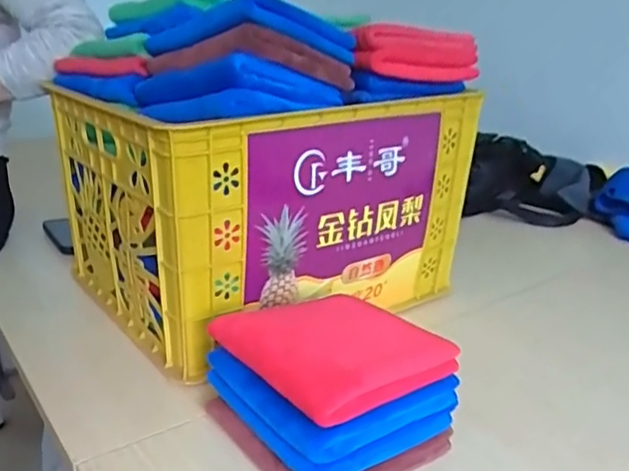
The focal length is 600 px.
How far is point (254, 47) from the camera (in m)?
0.695
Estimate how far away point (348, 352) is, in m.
0.534
